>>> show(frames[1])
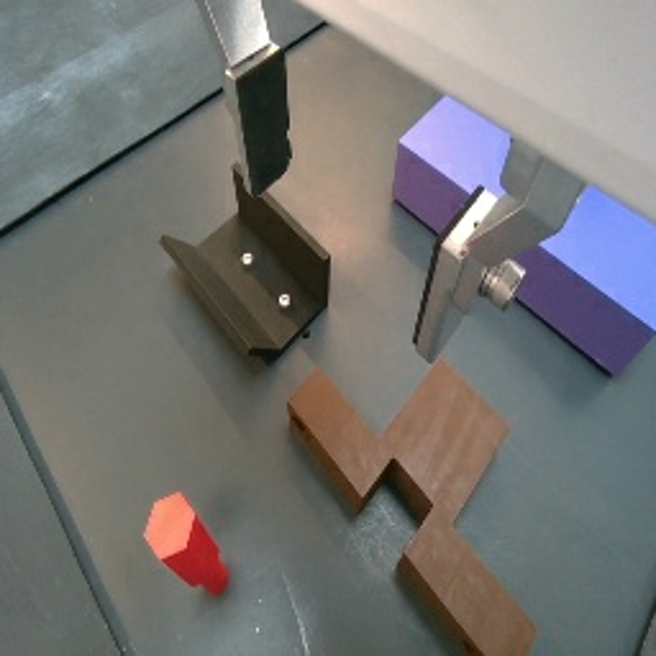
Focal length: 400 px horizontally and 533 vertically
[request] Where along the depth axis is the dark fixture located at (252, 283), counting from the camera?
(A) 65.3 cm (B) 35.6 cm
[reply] (B)
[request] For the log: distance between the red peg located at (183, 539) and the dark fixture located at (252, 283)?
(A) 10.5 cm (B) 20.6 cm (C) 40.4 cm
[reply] (B)
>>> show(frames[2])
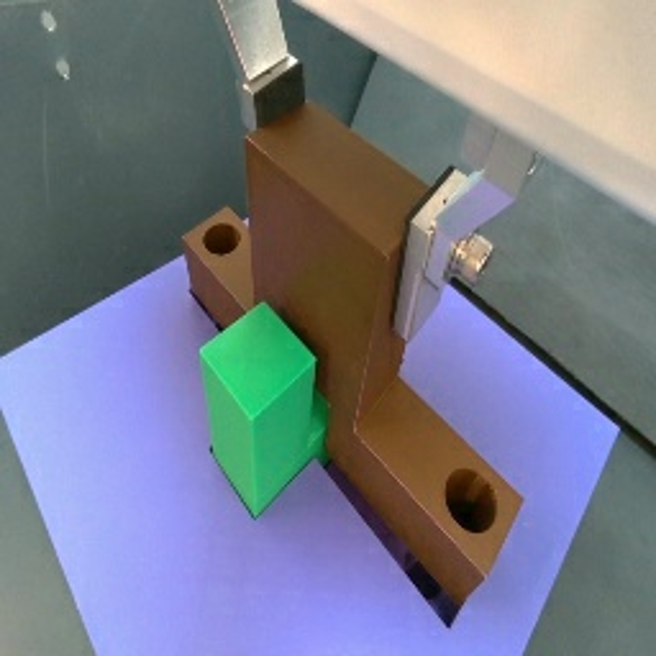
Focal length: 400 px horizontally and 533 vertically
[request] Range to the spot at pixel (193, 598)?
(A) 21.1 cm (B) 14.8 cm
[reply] (B)
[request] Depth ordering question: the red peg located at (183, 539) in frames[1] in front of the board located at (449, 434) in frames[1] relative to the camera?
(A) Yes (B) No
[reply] (A)
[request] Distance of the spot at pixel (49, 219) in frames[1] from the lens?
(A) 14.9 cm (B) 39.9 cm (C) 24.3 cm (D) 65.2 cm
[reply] (B)
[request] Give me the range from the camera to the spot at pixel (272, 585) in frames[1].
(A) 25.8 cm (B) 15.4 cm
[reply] (A)
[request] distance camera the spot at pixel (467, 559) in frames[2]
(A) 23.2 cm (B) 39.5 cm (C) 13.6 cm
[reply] (C)
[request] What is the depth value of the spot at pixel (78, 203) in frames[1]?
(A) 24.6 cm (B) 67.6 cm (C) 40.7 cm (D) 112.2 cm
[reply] (C)
